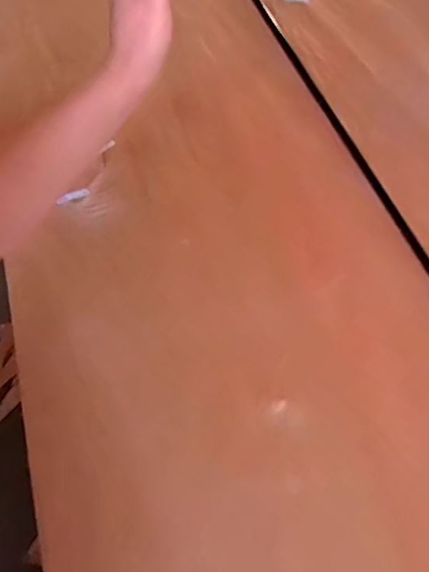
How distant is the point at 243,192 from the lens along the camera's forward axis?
35.14 inches

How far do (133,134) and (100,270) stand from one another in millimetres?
260

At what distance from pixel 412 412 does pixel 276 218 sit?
12.28 inches

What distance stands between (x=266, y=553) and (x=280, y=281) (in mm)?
335

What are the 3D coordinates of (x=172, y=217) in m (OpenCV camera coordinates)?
(-0.068, -0.110, 0.858)

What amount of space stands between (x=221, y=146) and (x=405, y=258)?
1.078 ft

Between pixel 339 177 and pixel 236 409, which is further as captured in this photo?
pixel 339 177

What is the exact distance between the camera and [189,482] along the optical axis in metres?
0.698

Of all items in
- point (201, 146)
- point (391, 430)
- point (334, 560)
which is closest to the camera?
point (334, 560)

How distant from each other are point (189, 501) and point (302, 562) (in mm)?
129

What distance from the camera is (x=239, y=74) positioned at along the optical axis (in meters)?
1.017

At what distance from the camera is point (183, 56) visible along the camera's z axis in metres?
0.984

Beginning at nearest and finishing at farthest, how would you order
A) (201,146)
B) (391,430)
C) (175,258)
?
(391,430), (175,258), (201,146)

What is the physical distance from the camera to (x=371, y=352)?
79.7 centimetres

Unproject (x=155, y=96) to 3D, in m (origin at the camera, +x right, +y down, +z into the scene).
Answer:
(-0.104, -0.336, 0.934)

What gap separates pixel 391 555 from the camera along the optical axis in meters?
0.682

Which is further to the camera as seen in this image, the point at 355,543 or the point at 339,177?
the point at 339,177

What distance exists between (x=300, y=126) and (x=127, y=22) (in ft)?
2.199

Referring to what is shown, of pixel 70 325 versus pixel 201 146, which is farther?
pixel 201 146

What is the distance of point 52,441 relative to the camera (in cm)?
70.7

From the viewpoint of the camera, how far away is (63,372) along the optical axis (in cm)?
74.5

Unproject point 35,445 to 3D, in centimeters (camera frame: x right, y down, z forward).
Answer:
(-22.6, 19.5, 70.2)

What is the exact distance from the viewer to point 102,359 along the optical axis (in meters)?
0.759
